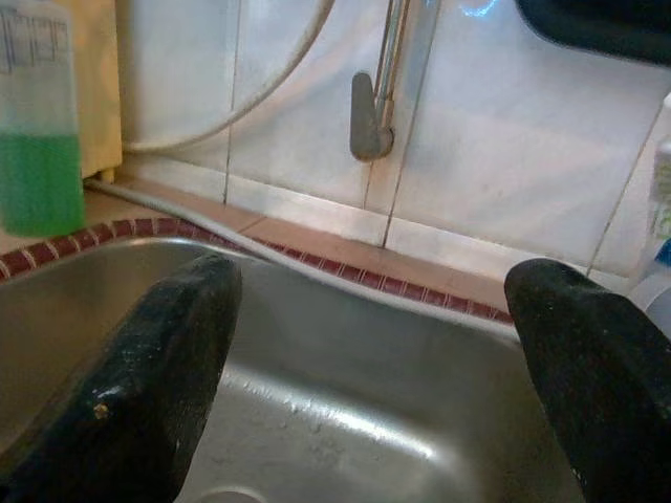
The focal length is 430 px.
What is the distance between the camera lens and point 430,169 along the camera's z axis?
397mm

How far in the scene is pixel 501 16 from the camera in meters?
0.344

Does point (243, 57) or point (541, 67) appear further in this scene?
point (243, 57)

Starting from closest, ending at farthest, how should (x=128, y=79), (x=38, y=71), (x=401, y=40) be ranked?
1. (x=38, y=71)
2. (x=401, y=40)
3. (x=128, y=79)

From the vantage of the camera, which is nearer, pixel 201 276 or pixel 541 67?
pixel 201 276

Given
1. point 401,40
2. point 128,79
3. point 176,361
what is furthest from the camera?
point 128,79

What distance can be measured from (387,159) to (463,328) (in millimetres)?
174

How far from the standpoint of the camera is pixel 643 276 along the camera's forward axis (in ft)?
0.972

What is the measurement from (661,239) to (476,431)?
0.197 m

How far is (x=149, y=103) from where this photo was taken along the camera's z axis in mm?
465

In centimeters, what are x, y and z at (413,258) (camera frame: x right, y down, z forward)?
(7.9, 1.2, 42.1)

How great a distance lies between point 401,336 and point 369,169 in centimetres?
16.5

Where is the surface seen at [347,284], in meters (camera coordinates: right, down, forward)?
(0.011, 0.033, 0.358)

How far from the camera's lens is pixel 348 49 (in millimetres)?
386

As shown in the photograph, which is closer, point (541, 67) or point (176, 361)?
point (176, 361)

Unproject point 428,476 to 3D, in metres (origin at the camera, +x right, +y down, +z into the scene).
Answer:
(0.081, 0.198, 0.359)

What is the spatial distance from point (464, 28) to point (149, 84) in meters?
0.330

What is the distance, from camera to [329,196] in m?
0.435

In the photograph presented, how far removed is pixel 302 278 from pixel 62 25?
0.256 metres

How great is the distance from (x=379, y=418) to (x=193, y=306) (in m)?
0.358

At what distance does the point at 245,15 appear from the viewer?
1.331 feet

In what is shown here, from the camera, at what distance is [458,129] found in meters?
0.379

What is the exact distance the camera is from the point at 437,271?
1.319 ft
